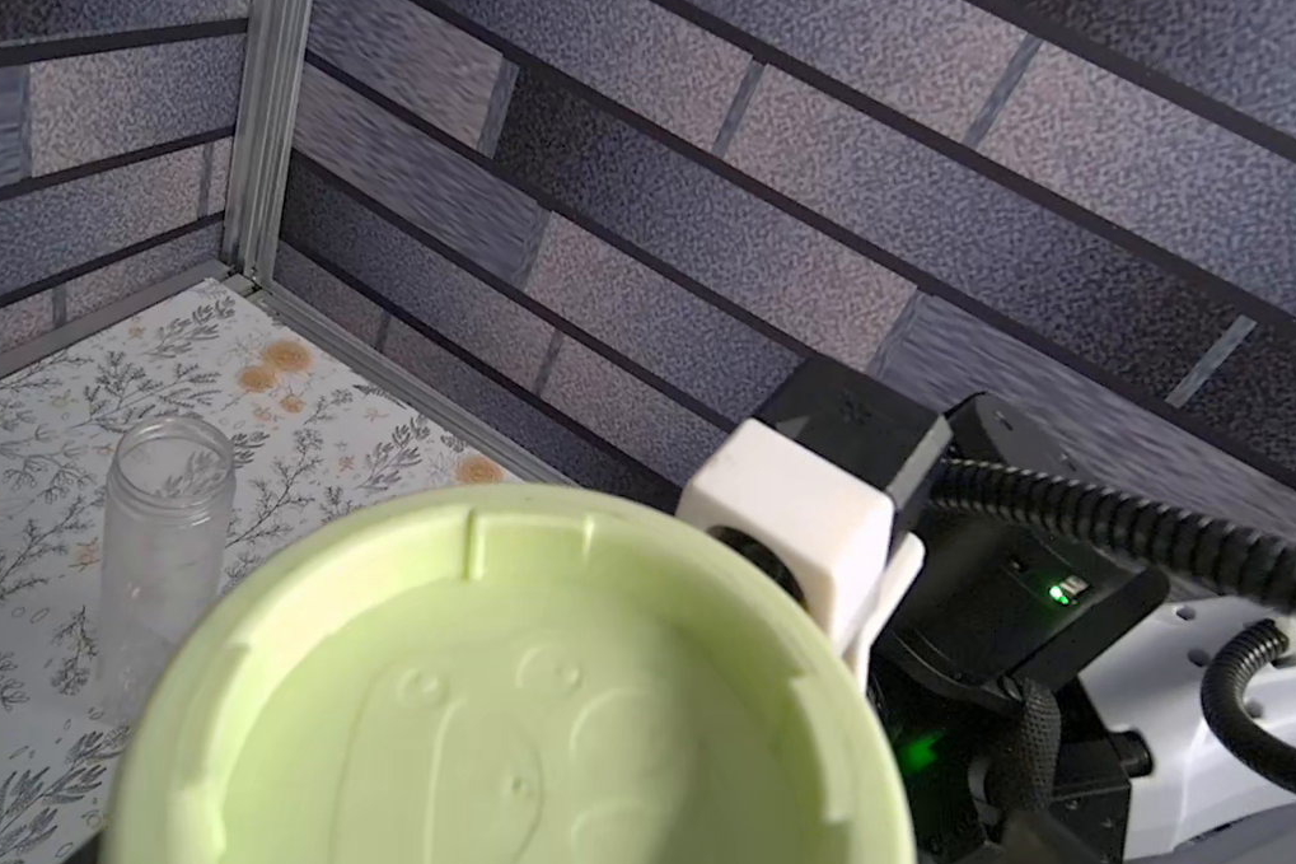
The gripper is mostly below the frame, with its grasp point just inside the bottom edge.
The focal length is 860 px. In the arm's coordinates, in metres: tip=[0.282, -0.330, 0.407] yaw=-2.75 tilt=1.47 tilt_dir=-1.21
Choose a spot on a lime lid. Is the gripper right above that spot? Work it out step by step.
Lime lid: pixel (522, 829)
Spot straight below the gripper: (564, 853)
Offset right in the picture ≈ -0.008 m
Offset up in the picture ≈ -0.006 m, after correcting for the viewing angle (in raw pixels, the point is above the landing spot)
Picture right, in the arm's axes = (cos(yaw), sin(yaw)) = (cos(-2.75), sin(-2.75)) = (-0.924, -0.382)
Picture up, in the arm's axes = (-sin(yaw), cos(yaw)) = (0.382, -0.924)
Move = offset right × picture right + offset up × picture up = -0.008 × (-0.924, -0.382) + (-0.006) × (0.382, -0.924) = (0.005, 0.009) m
Goal = tip + move = (0.282, -0.330) + (0.005, 0.009) = (0.287, -0.321) m
Distance to move = √(0.005² + 0.009²) = 0.010 m
Lined up (within 0.02 m)? 0.010 < 0.02, so yes
